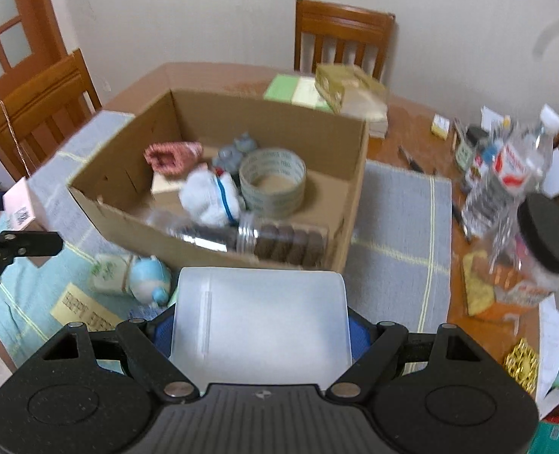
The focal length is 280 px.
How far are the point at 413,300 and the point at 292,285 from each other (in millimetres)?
239

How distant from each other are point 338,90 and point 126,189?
0.367m

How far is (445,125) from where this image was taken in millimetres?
511

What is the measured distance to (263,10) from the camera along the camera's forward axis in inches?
37.28

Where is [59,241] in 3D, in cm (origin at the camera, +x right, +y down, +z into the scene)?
(-14.7, 0.8, 14.7)

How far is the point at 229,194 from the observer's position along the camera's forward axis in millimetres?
319

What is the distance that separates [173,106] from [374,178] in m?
0.324

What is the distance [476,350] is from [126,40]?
74.32 inches

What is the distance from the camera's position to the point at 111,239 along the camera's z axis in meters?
0.307

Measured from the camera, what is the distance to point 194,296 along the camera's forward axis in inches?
4.32

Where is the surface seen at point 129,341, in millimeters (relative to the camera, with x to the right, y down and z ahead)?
(-45, 34, 72)

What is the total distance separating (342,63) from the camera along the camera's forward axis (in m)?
1.027

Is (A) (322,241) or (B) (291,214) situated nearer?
(A) (322,241)

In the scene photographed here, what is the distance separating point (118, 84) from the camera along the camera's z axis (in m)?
1.517

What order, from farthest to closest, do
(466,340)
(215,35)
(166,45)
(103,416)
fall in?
(166,45)
(215,35)
(466,340)
(103,416)

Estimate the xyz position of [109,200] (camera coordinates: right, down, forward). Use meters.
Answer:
(-0.216, -0.036, 0.313)

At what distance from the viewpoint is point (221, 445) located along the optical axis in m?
0.037

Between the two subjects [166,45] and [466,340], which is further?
[166,45]

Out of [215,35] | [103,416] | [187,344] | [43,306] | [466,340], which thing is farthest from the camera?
[215,35]

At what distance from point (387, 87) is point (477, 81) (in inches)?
16.35

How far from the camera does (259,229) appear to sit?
28.4cm

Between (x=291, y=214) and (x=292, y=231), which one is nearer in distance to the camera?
(x=292, y=231)

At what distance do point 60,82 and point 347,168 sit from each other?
0.886m
